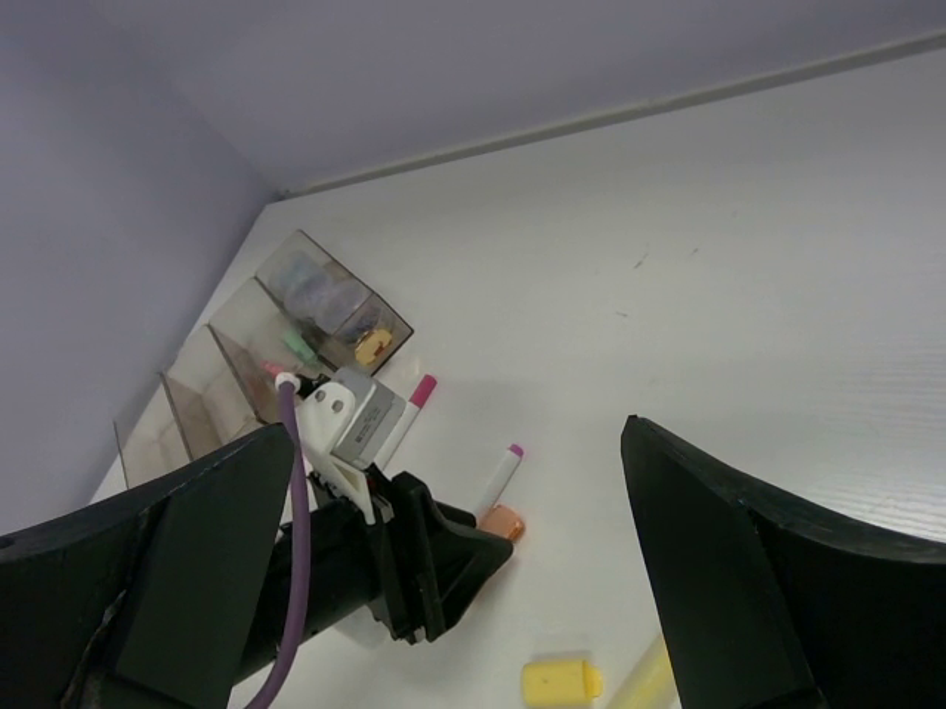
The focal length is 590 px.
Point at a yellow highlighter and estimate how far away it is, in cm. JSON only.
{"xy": [556, 683], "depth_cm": 32.8}
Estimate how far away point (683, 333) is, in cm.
42.5
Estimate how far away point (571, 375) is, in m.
0.456
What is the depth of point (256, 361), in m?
0.691
